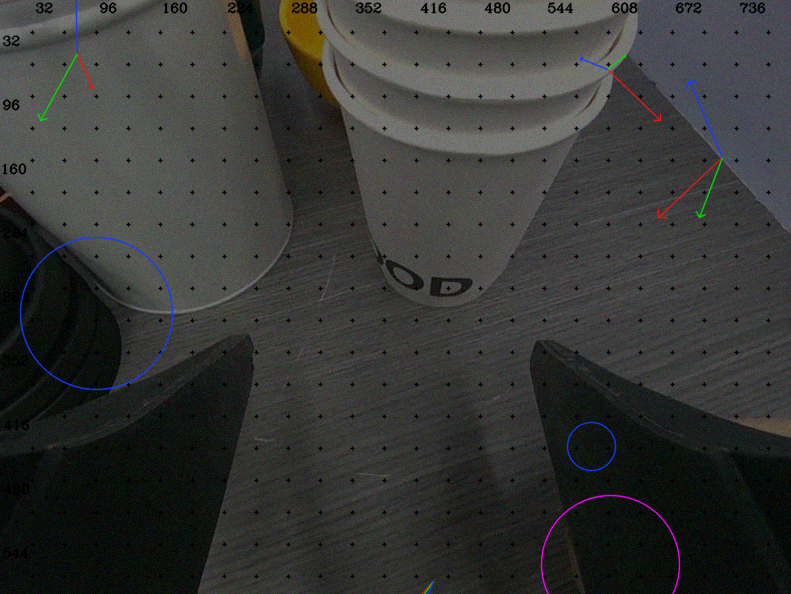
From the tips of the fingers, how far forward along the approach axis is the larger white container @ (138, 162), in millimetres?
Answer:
50
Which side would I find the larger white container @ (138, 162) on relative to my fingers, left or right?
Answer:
left
